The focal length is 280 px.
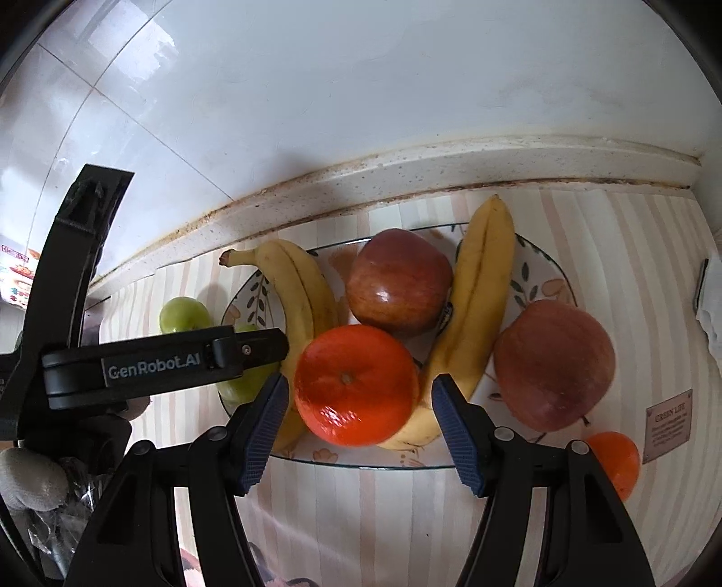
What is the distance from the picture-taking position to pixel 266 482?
0.199m

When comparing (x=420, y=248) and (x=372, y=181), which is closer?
(x=420, y=248)

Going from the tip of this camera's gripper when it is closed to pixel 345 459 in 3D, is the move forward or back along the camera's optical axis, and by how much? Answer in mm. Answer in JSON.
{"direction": "forward", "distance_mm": 32}

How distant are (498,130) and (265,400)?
0.229 meters

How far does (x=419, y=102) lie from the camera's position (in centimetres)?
14.6

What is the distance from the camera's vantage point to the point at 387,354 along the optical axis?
0.129m

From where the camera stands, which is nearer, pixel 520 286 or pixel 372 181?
pixel 520 286

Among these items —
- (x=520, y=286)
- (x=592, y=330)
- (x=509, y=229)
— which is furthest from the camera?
(x=520, y=286)

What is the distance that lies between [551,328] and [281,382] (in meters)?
0.118

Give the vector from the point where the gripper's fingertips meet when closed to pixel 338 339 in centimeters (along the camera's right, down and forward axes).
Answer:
(-1.1, -2.1, 0.5)

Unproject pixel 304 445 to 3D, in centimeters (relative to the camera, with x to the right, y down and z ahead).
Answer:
(-3.8, 9.6, 17.6)

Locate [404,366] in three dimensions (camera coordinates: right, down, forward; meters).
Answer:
(0.021, 0.028, 0.129)

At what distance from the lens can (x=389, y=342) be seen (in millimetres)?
133

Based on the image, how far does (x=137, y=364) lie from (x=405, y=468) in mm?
151

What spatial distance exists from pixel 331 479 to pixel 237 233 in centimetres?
25.1

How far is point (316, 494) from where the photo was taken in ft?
0.603

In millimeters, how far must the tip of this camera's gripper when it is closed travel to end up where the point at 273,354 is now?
49

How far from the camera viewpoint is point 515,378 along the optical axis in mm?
110

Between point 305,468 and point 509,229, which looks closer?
point 509,229

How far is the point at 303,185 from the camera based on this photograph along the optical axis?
21.4cm

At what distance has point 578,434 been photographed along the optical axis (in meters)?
0.135

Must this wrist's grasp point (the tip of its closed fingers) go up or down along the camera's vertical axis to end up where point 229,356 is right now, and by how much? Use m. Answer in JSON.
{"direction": "up", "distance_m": 0.020}

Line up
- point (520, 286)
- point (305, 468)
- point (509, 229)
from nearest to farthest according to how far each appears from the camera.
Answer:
point (509, 229) < point (520, 286) < point (305, 468)

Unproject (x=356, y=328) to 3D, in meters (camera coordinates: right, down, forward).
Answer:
(-0.001, 0.010, 0.138)

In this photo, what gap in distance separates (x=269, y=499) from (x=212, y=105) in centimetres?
30.9

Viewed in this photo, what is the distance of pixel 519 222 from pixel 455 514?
22.4 cm

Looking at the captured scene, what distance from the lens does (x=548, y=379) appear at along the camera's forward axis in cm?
9.6
